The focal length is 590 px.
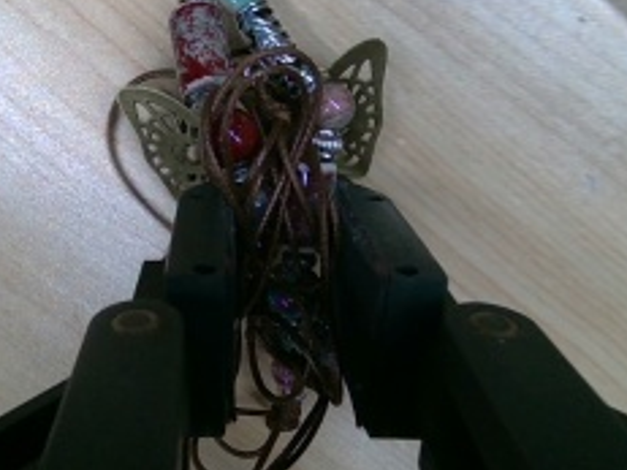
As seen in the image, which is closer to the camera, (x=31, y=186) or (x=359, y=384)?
(x=359, y=384)

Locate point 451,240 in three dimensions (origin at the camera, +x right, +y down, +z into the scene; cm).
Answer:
(2.8, 0.1, 12.5)

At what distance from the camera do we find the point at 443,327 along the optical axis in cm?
7.5

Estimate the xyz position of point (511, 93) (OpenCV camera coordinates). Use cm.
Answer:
(3.8, -2.7, 11.9)

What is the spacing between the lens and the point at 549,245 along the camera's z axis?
0.420 ft

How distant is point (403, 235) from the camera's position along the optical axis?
0.08 m

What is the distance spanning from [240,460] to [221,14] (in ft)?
0.31

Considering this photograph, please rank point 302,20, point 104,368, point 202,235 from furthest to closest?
point 302,20
point 202,235
point 104,368

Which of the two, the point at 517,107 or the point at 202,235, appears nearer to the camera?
the point at 202,235

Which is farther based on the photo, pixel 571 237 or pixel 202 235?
pixel 571 237

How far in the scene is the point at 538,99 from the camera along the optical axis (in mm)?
120

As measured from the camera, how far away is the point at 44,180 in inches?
4.43

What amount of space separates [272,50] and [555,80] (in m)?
0.06

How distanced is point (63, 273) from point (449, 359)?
0.08 m

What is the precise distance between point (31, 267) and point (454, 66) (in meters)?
0.09

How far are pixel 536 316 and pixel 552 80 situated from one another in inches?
1.91

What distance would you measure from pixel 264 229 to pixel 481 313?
0.111 feet

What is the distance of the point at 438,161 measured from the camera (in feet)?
0.40

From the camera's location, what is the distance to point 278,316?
0.10 m

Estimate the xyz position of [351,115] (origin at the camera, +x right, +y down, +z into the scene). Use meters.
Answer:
(0.006, -0.019, 0.094)

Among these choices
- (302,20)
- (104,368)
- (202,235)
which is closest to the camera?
(104,368)

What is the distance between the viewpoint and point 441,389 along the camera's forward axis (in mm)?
74

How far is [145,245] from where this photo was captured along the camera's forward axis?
11.8 centimetres
